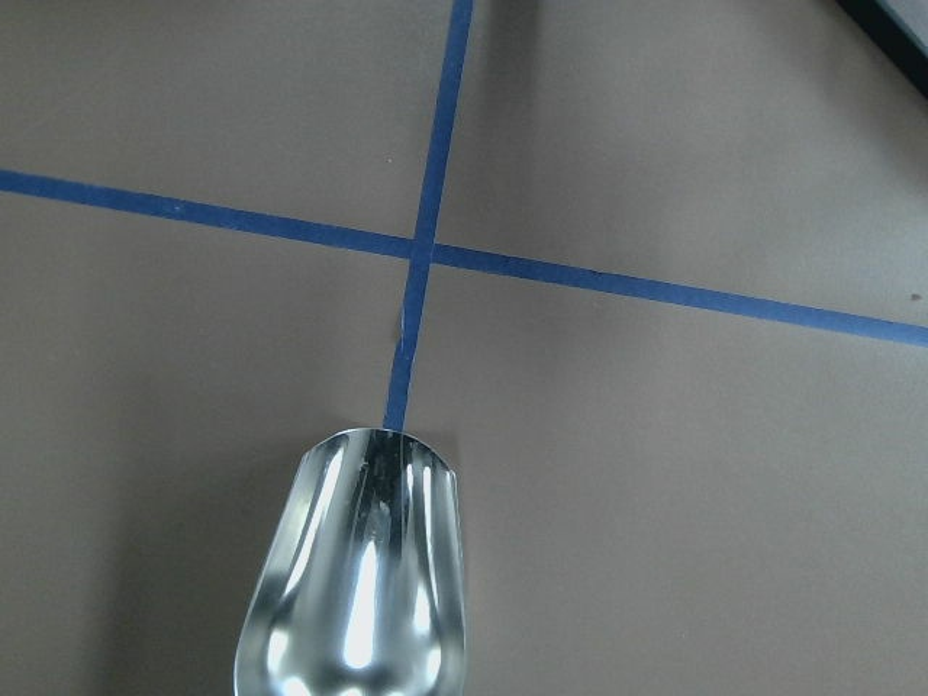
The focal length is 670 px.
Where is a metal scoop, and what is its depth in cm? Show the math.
Location: (355, 612)
Endpoints: (266, 561), (461, 561)
Apparent size = 461 - 266 = 195 px
Physical size ~ 8.9 cm
Distance from the camera = focal length * physical size / apparent size = 670 * 8.9 / 195 = 30.6 cm
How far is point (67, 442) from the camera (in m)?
0.31
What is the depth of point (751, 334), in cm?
34.4
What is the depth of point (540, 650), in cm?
32.9
